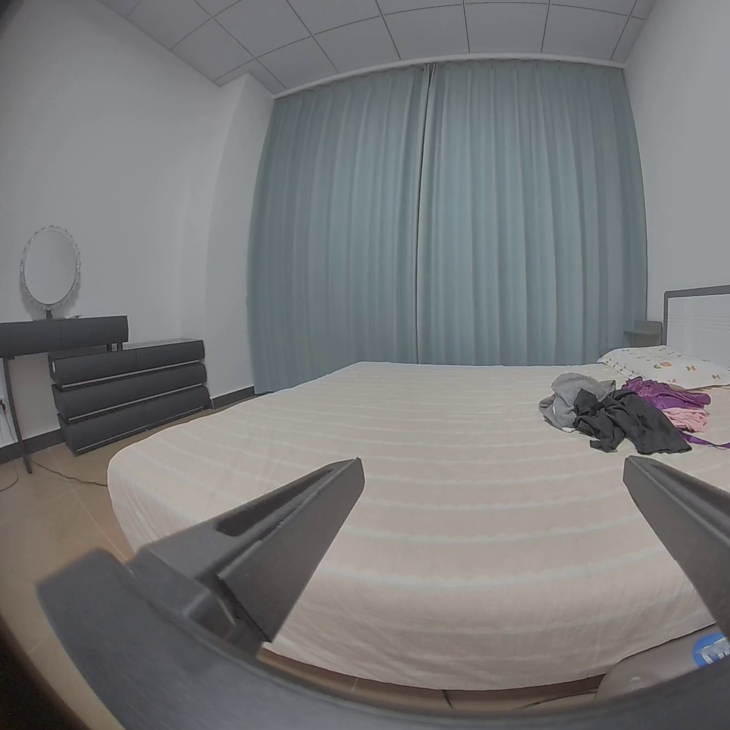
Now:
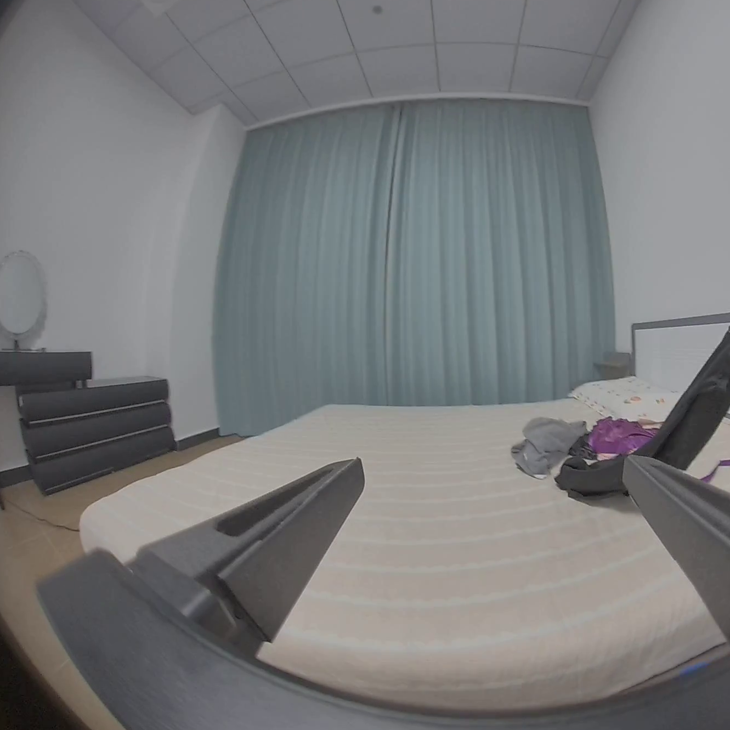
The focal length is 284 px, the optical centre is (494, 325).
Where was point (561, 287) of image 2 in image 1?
[593, 251]
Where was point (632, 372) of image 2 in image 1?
[663, 341]
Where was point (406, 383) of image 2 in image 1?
[436, 343]
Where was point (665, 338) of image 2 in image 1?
[698, 306]
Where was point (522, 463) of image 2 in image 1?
[550, 416]
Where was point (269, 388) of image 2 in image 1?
[302, 347]
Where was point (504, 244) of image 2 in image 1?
[537, 206]
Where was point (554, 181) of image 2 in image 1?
[588, 143]
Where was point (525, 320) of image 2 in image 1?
[556, 283]
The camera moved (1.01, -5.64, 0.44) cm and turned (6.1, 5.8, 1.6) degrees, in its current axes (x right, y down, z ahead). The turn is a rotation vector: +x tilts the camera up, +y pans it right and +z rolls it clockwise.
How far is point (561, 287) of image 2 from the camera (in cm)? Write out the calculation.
Same point in image 1: (593, 251)
Lens distortion: small
Without the rotation = (593, 251) rotated by (-6.1, -5.8, -1.6) degrees = (558, 282)
Shift in y = 282 − 287 = -5 px, too small to triangulate
Depth ≈ 205.7 cm
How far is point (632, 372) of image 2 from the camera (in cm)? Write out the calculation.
Same point in image 1: (663, 341)
Lens distortion: too large to triangulate
Depth ≈ 174.6 cm
